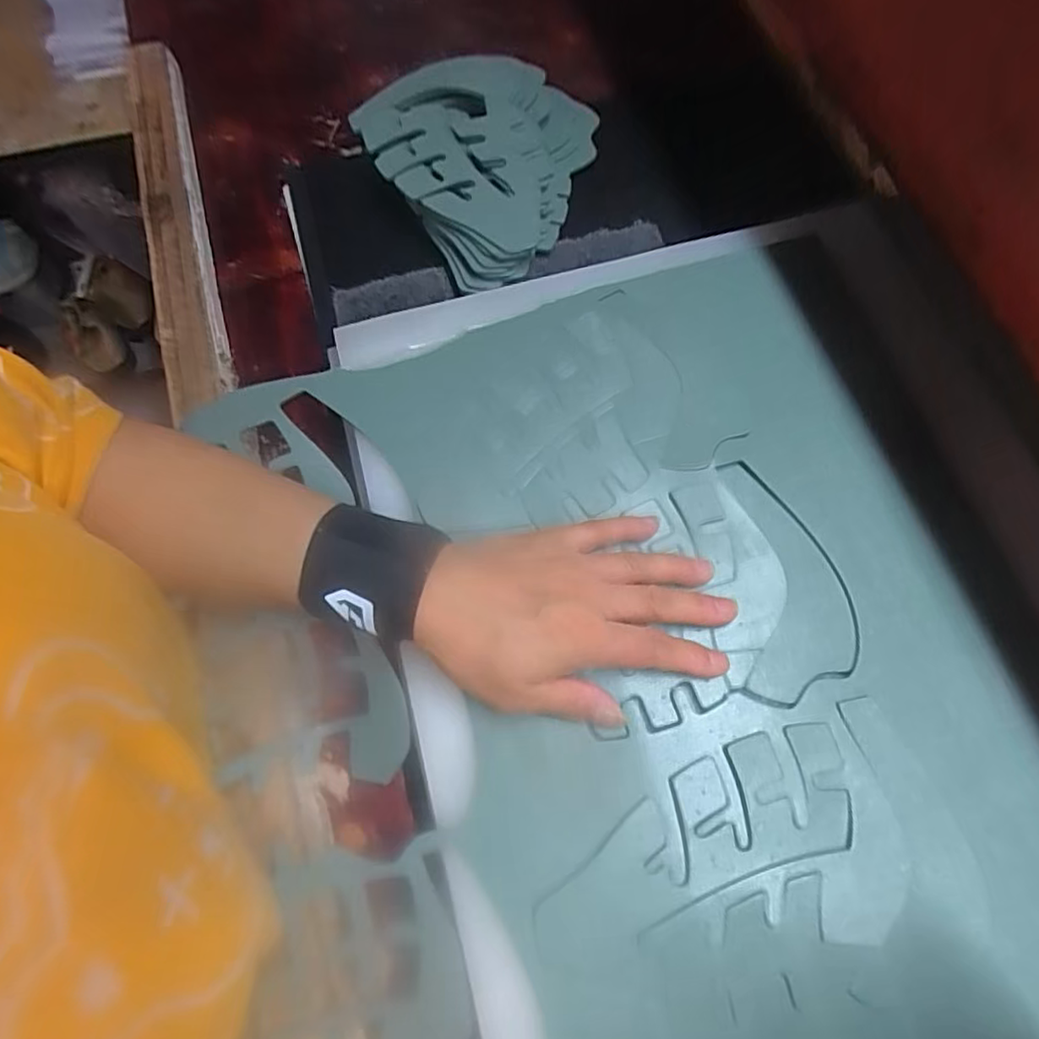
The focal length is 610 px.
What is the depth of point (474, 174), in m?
0.421
